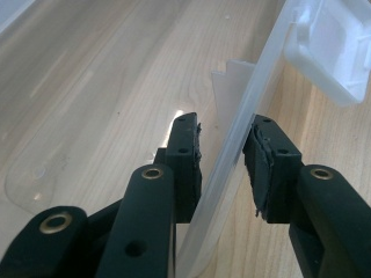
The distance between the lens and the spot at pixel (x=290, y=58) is 0.12 m.
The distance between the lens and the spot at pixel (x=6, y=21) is 0.32 m.
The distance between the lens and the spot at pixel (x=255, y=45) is 0.23 m.
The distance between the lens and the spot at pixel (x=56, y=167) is 0.21 m.
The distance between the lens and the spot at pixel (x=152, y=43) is 0.25 m.
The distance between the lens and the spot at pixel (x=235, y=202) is 0.17 m.
